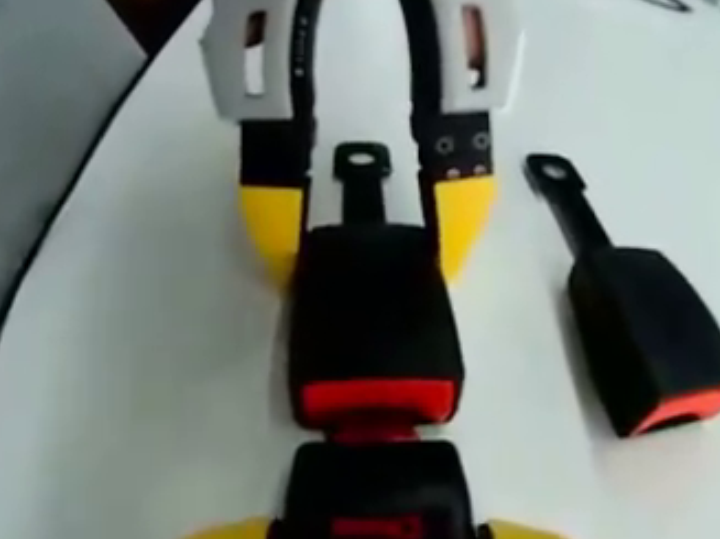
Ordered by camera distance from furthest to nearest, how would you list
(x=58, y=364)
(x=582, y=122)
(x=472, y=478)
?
(x=582, y=122), (x=58, y=364), (x=472, y=478)

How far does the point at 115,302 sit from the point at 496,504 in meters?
0.163

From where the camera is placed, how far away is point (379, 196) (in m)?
0.203

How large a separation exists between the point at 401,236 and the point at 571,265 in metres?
0.082

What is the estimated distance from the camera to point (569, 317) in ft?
0.562

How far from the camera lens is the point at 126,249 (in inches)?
7.64

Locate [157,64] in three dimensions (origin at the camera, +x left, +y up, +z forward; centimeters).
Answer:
(16.2, 17.0, 32.9)

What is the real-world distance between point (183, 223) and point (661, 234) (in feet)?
0.779

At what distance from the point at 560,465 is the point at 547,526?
22 millimetres

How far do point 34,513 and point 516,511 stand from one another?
16.3 centimetres

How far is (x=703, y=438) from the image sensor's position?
0.135 metres

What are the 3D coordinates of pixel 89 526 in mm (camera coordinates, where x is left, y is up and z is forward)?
(89, -81, 116)

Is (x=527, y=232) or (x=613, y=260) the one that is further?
(x=527, y=232)

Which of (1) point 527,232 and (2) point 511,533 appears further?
(1) point 527,232

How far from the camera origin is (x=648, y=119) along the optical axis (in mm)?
289

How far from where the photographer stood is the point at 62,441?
13.5cm

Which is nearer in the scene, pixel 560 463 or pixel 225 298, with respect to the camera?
pixel 560 463

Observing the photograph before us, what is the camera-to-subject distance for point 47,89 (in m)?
0.240

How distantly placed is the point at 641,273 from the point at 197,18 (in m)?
0.443

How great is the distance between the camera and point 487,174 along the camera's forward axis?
5.92 inches

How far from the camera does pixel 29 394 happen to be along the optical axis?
0.478 ft

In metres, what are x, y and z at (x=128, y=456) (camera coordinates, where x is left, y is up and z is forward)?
(0.078, -0.061, 0.133)

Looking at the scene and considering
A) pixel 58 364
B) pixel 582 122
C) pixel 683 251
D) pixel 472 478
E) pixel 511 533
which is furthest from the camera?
pixel 582 122
